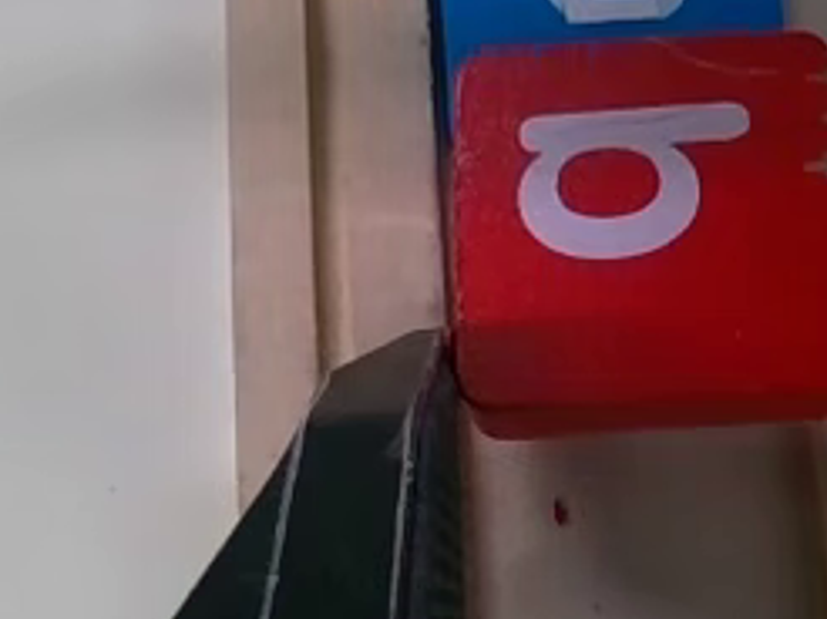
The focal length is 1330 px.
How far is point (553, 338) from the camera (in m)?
0.097
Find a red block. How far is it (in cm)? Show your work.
Position in the image: (650, 200)
Edge pixels: (641, 43), (665, 426)
Size in pixels = √((665 − 641)² + (426 − 43)²) = 384 px
Real size ≈ 3.0 cm
Depth = focal length × real size / size in pixels = 1330 × 3.0 / 384 = 10.4 cm
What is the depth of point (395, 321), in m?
0.120
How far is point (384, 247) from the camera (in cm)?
12.3
